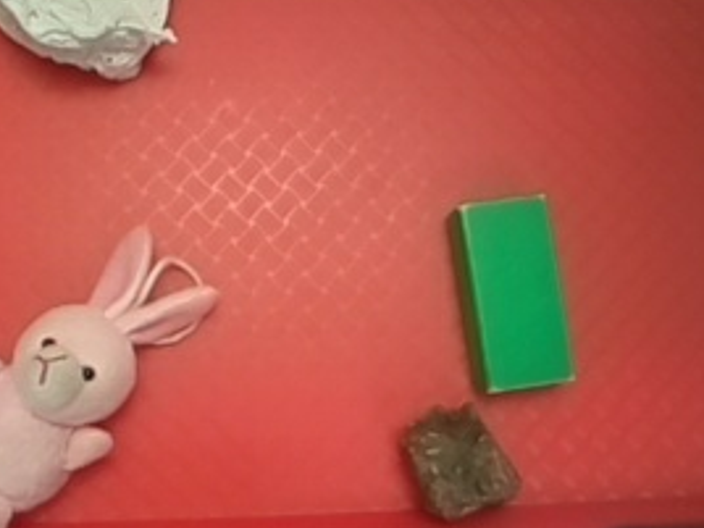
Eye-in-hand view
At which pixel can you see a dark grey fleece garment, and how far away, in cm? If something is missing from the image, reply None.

None

Point to the green block, then give the depth in cm. If something is missing from the image, reply None.

(510, 295), 29 cm

How far does the camera sit from point (408, 345)? Roughly is fine. Tell me briefly.

Approximately 29 cm.

What's the camera's distance to the rock at (458, 461)? Roughly is fine. Tell me briefly. If something is missing from the image, reply None.

Approximately 27 cm.

Camera distance of the pink bunny? Roughly is fine. Tell me briefly. If something is missing from the image, reply None.

It's roughly 24 cm from the lens.

